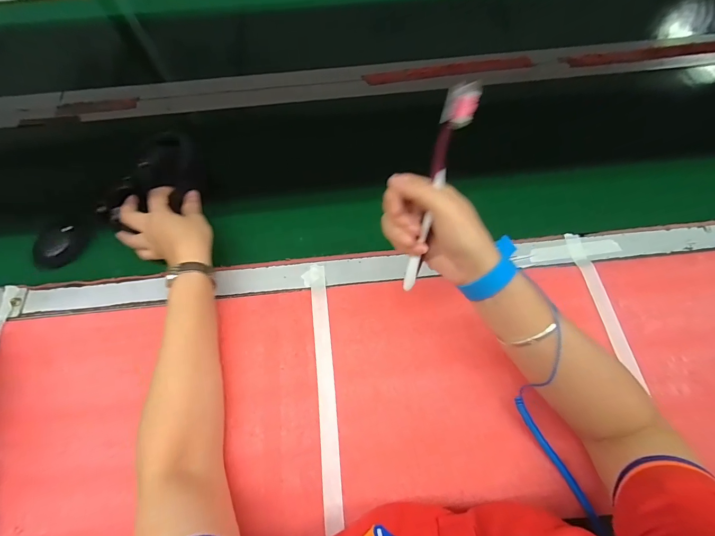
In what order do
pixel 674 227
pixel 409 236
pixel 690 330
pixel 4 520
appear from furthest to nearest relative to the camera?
pixel 674 227 > pixel 690 330 > pixel 4 520 > pixel 409 236

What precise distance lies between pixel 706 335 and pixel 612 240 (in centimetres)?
14.6

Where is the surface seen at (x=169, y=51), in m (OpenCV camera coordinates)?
(-0.478, -0.551, 0.854)

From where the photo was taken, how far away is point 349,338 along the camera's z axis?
418 millimetres

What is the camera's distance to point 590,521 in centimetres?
33.5

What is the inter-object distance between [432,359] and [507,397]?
0.09 meters

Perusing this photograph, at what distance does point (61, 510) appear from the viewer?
0.37m

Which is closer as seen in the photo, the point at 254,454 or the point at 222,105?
the point at 254,454

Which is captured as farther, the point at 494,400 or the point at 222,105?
the point at 222,105

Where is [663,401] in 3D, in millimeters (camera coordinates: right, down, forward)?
(346, 151, 389)

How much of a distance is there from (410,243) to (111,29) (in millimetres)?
1051

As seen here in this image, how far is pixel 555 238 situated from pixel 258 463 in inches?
18.49

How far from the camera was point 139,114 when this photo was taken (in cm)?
57.9

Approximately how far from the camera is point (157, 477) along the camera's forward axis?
0.30 metres

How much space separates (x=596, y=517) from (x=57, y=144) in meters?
1.38

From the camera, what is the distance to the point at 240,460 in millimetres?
364

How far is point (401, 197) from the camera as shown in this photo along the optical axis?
29.9 centimetres

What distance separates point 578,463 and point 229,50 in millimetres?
1031

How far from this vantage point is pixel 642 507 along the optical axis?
10.14 inches

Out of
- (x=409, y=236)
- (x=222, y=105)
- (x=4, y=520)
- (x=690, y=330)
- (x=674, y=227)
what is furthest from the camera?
(x=222, y=105)

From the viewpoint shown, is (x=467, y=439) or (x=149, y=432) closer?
(x=149, y=432)

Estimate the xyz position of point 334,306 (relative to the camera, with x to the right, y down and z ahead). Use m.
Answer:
(-0.030, 0.049, 0.434)

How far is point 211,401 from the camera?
1.186 ft
